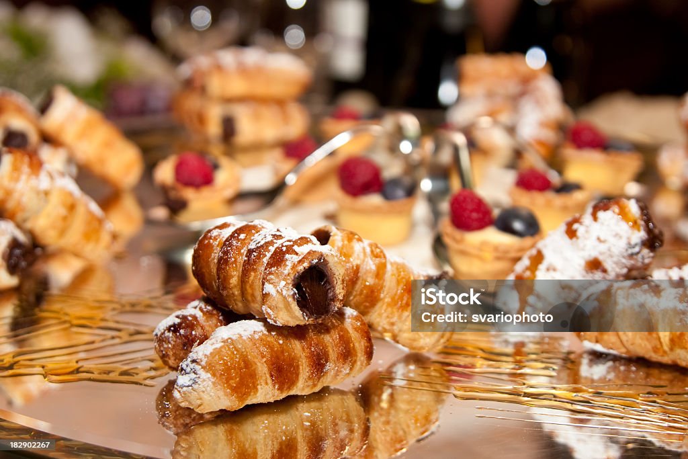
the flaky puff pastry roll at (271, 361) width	0.029 m
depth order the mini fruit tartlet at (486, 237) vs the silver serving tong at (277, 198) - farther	the silver serving tong
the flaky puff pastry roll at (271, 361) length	0.073 m
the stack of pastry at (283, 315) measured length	0.101 m
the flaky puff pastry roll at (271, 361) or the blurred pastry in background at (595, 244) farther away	the blurred pastry in background
